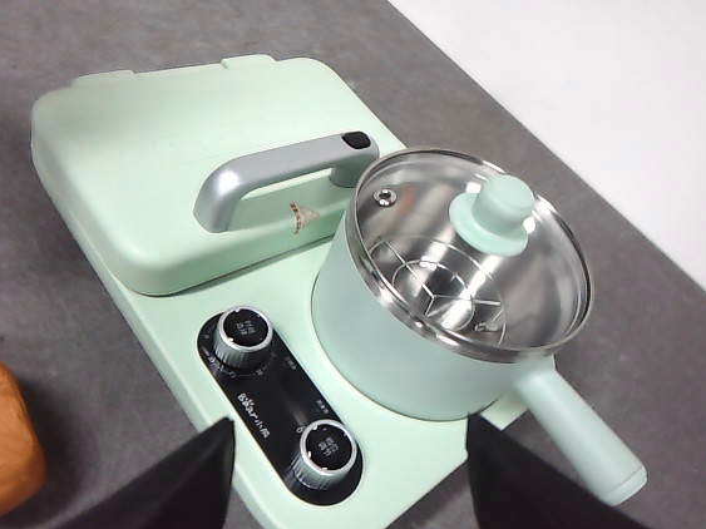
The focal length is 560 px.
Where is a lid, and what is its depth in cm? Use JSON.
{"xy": [455, 288], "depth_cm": 39.7}
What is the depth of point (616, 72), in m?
0.642
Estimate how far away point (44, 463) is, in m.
0.302
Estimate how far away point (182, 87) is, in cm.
42.7
